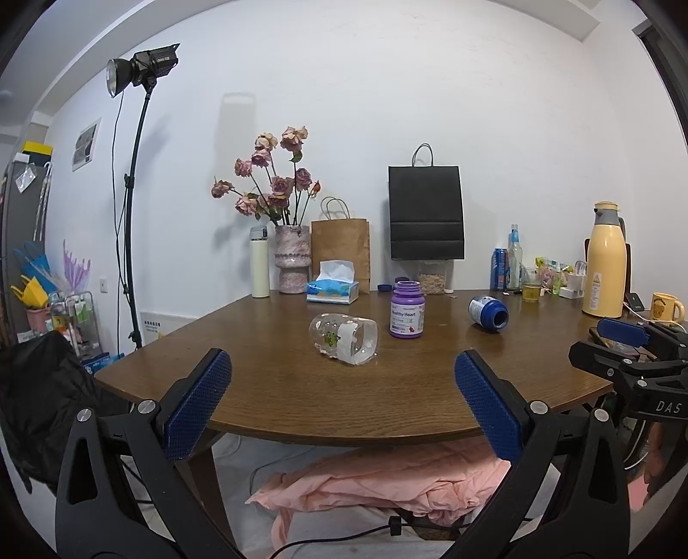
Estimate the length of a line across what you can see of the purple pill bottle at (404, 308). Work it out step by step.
Physical span ≈ 6.2 cm
Endpoints: (390, 308), (424, 310)
Span in pixels = sqrt((424 - 390)^2 + (310 - 308)^2) = 34 px
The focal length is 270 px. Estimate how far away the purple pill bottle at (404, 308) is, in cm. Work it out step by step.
Distance = focal length * physical span / span in pixels = 270 * 6.2 / 34 = 49.2 cm
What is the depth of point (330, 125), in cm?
94.3
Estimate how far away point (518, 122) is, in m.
0.861
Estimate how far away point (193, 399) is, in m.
0.073
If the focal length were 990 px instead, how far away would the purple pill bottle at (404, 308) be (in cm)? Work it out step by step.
Distance = focal length * physical span / span in pixels = 990 * 6.2 / 34 = 180.5 cm
